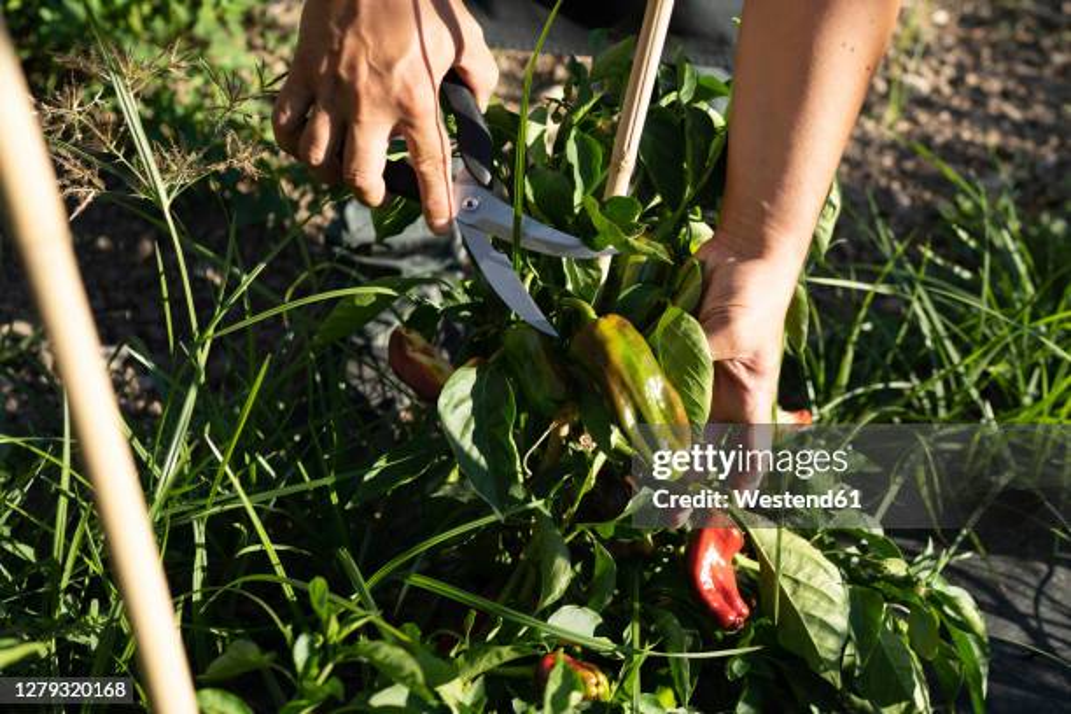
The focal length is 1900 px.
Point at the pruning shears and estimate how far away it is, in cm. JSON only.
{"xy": [489, 209], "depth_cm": 104.2}
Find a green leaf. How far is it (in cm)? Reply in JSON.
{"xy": [804, 599], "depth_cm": 105.9}
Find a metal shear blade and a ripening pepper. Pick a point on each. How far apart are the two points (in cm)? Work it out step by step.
Metal shear blade: at (501, 223), depth ~ 103.5 cm
Ripening pepper: at (632, 384), depth ~ 97.0 cm
Gap in the image plane ~ 11.0 cm
Depth gap = 103.5 - 97.0 = 6.5 cm
Straight-line distance = sqrt(gap in the image plane**2 + depth gap**2) = sqrt(11.0**2 + 6.5**2) = 12.8 cm
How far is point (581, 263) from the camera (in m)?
1.050
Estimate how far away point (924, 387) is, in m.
1.342
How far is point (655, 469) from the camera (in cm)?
100.8
